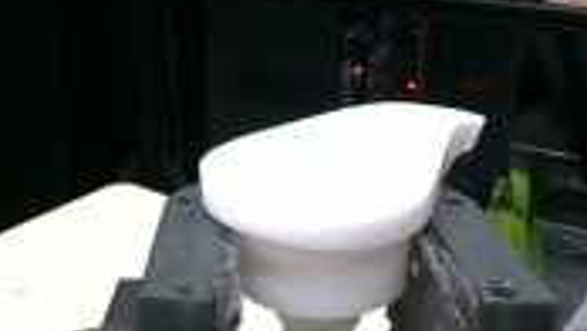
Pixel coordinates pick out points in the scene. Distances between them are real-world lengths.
Query: How far is it from pixel column 227, row 133 over to pixel column 32, row 103?
Result: A straight line from pixel column 227, row 133 to pixel column 32, row 103 would be 0.49 m long.
Query: i need the depth for pixel column 180, row 136
Result: Pixel column 180, row 136 sits 1.82 m from the camera.
Query: Would pixel column 32, row 103 be more than 1 m from the camera in this shot?
Result: yes
Query: Distance between pixel column 531, row 8 and pixel column 166, row 130 please
Result: As the crow flies, pixel column 531, row 8 to pixel column 166, row 130 is 0.93 m.
Query: From the camera, how far is pixel column 227, row 133?
Result: From where the picture was taken, pixel column 227, row 133 is about 1.89 m away.
